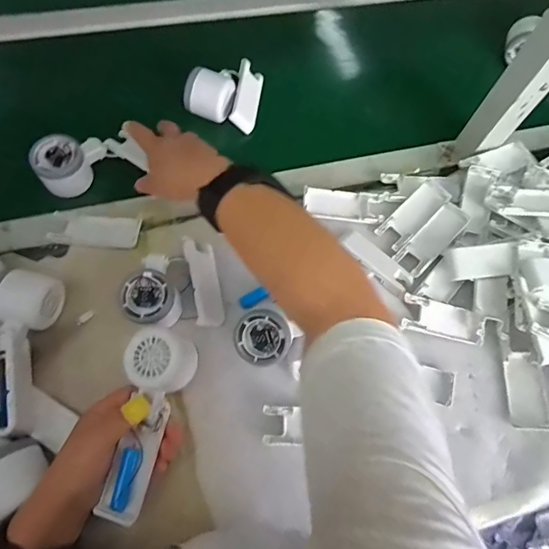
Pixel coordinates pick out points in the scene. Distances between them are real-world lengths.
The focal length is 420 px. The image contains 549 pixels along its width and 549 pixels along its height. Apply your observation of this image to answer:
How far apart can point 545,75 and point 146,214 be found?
0.475m

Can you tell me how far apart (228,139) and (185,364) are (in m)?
0.351

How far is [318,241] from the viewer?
367 millimetres

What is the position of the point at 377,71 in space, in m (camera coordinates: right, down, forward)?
(0.209, -0.411, 0.853)

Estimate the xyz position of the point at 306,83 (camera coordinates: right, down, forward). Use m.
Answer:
(0.066, -0.391, 0.860)

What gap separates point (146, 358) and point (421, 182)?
1.323ft

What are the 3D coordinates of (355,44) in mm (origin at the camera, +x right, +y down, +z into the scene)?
(159, -449, 823)

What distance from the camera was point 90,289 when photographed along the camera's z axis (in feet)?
1.560

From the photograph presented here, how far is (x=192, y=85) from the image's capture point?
54.7cm

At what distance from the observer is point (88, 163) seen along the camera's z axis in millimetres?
510

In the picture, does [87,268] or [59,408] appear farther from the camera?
[87,268]

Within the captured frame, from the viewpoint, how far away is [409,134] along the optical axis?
2.965 feet

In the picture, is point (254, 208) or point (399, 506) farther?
point (254, 208)

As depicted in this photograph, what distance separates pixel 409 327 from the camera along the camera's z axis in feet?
1.571

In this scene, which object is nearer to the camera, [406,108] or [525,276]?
[525,276]

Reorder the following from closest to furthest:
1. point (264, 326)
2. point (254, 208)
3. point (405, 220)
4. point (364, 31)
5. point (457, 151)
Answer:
point (254, 208) < point (264, 326) < point (405, 220) < point (457, 151) < point (364, 31)

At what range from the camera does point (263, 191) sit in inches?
14.59

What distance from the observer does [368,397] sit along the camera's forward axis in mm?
244

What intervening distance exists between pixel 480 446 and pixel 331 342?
288mm

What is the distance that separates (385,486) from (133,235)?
0.382 metres

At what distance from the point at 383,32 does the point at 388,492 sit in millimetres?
840

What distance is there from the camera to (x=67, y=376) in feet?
1.455

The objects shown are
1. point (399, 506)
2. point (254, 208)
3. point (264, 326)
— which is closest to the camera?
point (399, 506)
